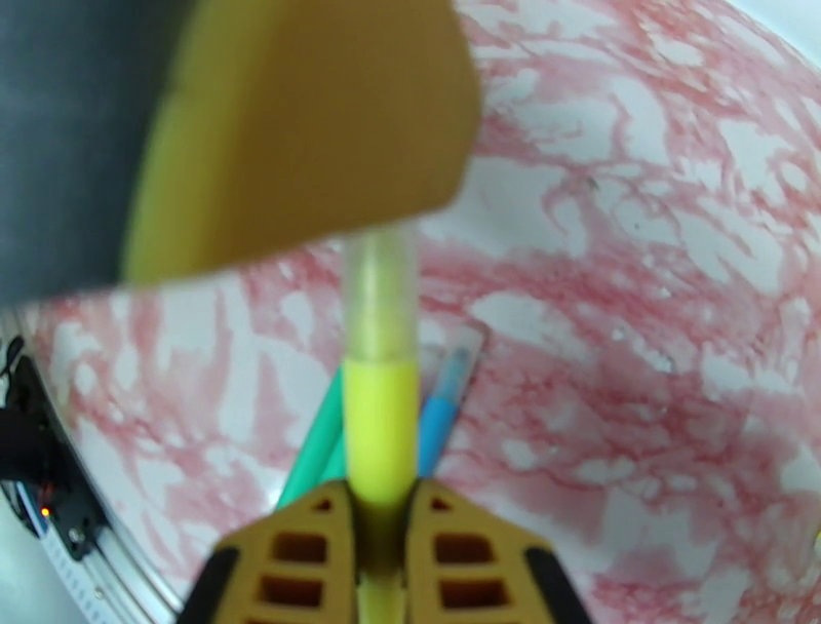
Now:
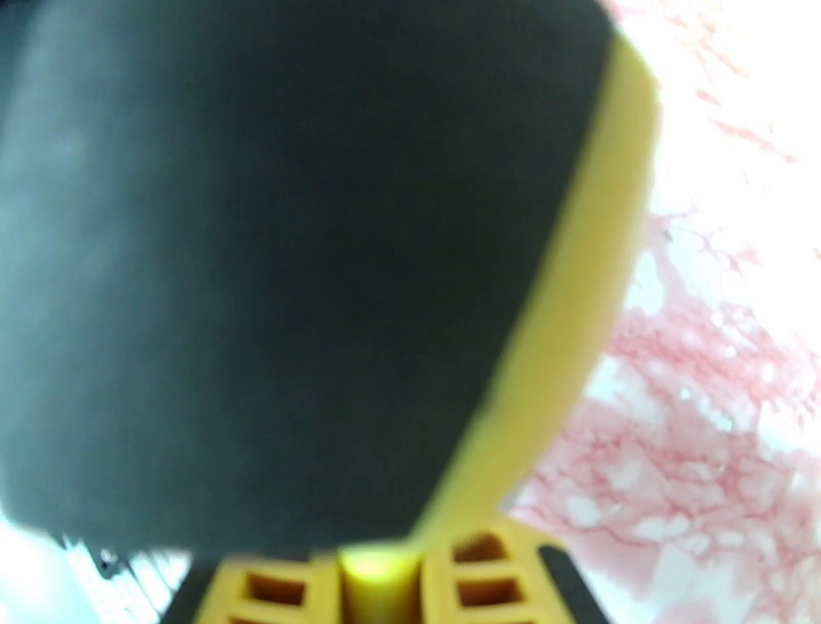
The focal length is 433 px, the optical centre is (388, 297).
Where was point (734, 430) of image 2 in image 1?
[674, 370]
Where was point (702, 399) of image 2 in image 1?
[636, 340]
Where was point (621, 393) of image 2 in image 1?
[549, 334]
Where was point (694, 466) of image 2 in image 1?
[633, 407]
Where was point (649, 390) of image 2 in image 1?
[578, 331]
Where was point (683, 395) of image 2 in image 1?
[616, 336]
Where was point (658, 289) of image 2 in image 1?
[583, 234]
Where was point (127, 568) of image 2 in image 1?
[96, 547]
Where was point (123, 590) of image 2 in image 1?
[97, 575]
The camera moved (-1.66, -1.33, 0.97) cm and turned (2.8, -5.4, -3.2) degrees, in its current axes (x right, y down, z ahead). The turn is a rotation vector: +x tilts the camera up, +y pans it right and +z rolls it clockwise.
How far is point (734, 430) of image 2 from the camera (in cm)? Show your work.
In image 1: (674, 370)
Lens distortion: too large to triangulate
Depth by eye: about 14.8 cm
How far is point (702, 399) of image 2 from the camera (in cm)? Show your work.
In image 1: (636, 340)
Lens distortion: too large to triangulate
Depth by eye: about 16.1 cm
